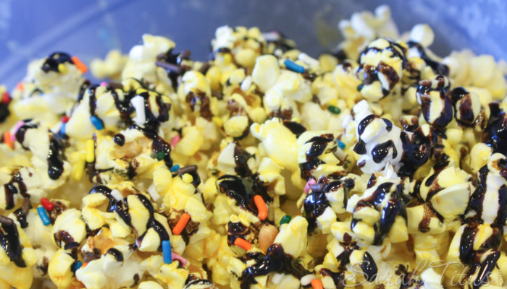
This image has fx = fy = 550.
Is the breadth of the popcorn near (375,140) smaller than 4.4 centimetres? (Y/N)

Y

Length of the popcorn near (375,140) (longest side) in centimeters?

about 2.6 centimetres

